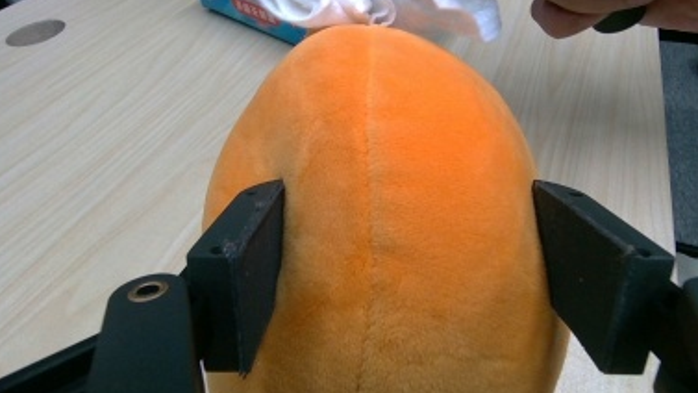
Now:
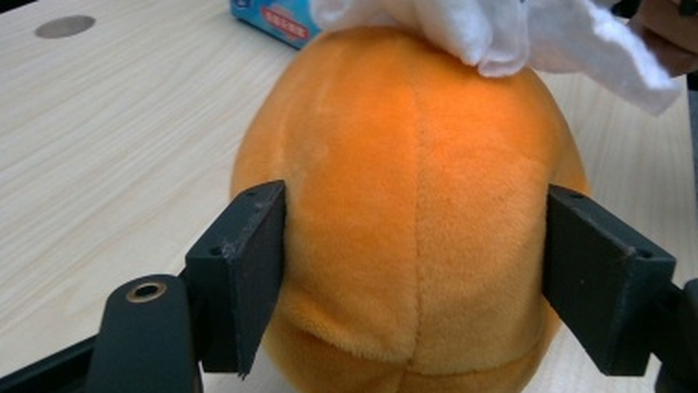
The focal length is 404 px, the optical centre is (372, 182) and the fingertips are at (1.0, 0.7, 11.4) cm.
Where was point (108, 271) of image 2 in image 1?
[103, 271]
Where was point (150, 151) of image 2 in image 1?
[134, 150]
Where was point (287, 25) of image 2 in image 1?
[258, 12]
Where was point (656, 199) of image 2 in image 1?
[629, 153]
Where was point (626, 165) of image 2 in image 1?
[600, 123]
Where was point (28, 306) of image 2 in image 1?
[29, 311]
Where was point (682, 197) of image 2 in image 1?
[653, 150]
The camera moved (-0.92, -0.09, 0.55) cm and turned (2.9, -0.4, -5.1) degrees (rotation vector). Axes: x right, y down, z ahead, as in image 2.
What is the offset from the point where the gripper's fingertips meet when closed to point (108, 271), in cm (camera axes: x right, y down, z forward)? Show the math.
Match in image 1: (103, 271)
Lens distortion: small
Corrected for the turn = (103, 271) rotated by (-2.9, 0.4, 5.1) degrees = (96, 268)
Parallax in x = 96 - 108 = -12 px
Pixels from centre = 96 - 372 = -276 px
Depth = (focal length * move right - pixels from centre * move ahead) / parallax = (404 * (-0.92) - (-276) * 0.55) / (-12) = (-371.68 - (-151.8)) / (-12) = -219.88 / (-12) = 18.3 cm
Right of the camera ≈ -12.1 cm
Down from the camera ≈ 4.1 cm
From the fingertips = (right, down, depth) - fingertips = (-12.1, 4.1, 18.3) - (1.0, 0.7, 11.4) = (-13.1, 3.4, 6.9) cm
If I closed now, would that point be between the fingertips? no
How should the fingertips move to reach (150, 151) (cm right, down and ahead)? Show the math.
Match in image 1: (134, 150)
Lens distortion: small
Corrected for the turn = (134, 150) rotated by (-2.9, 0.4, 5.1) degrees = (142, 150)
Parallax in x = 142 - 150 = -8 px, too small to triangulate
Depth by eye ≈ 25.0 cm
Right of the camera = (x - centre x) * depth / focal length = (150 - 372) * 25.0 / 404 = -13.7 cm
Down from the camera = (y - centre y) * depth / focal length = (151 - 182) * 25.0 / 404 = -1.9 cm
From the fingertips = (right, down, depth) - fingertips = (-13.7, -1.9, 25.0) - (1.0, 0.7, 11.4) = (-14.7, -2.6, 13.6) cm
If I closed now, would that point be between the fingertips? no
